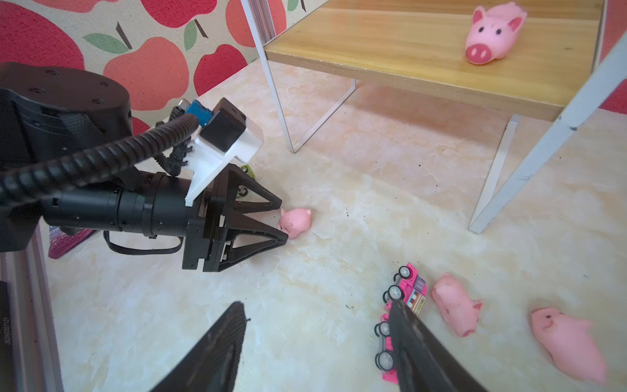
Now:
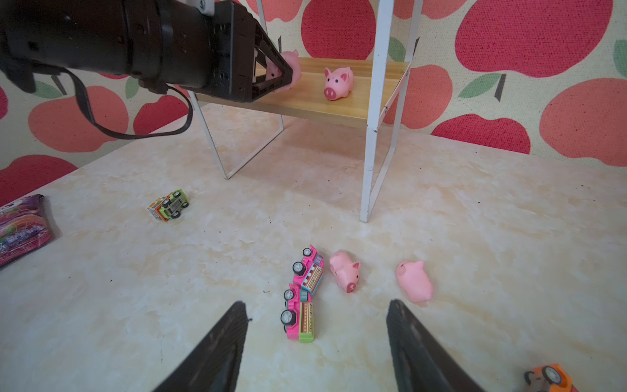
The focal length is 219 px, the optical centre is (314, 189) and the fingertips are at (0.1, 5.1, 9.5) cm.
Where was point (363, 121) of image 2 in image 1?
[551, 109]
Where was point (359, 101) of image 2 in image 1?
[533, 68]
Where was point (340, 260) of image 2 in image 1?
[454, 294]
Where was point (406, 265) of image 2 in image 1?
[555, 318]
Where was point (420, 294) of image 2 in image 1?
[584, 369]
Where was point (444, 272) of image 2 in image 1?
[611, 333]
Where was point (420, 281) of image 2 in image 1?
[584, 349]
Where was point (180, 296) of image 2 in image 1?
[255, 292]
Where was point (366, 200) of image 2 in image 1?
[485, 205]
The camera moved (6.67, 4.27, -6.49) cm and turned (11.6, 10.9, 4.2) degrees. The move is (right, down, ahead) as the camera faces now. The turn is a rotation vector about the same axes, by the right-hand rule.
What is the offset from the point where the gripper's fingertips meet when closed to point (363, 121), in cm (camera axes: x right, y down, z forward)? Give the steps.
Match in image 1: (551, 109)
Lens distortion: small
Without the rotation = (551, 109) rotated by (-11.6, -10.9, -4.2) degrees = (463, 152)
Disparity in x = 463 - 363 = 100 px
Pixels from centre = 463 - 314 = 149 px
Depth = (focal length * move right - pixels from centre * move ahead) / disparity = (219 * 6.67 - 149 * (-6.49)) / 100 = (1460.73 - (-967.01)) / 100 = 2427.74 / 100 = 24.3 cm
Right of the camera ≈ 5.4 cm
Down from the camera ≈ -7.0 cm
Offset = (right, down, depth) - fingertips = (5.4, -7.0, 24.3) - (0.1, 5.1, 9.5) = (5.3, -12.1, 14.8) cm
Is that point where the fingertips would close? no
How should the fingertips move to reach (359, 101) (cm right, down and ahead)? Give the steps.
Match in image 1: (533, 68)
Lens distortion: small
Without the rotation = (533, 68) rotated by (-11.6, -10.9, -4.2) degrees = (444, 122)
Disparity in x = 444 - 359 = 85 px
Pixels from centre = 444 - 314 = 130 px
Depth = (focal length * move right - pixels from centre * move ahead) / disparity = (219 * 6.67 - 130 * (-6.49)) / 85 = (1460.73 - (-843.7)) / 85 = 2304.43 / 85 = 27.1 cm
Right of the camera ≈ 5.6 cm
Down from the camera ≈ -10.1 cm
Offset = (right, down, depth) - fingertips = (5.6, -10.1, 27.1) - (0.1, 5.1, 9.5) = (5.5, -15.2, 17.6) cm
Is that point where the fingertips would close? no
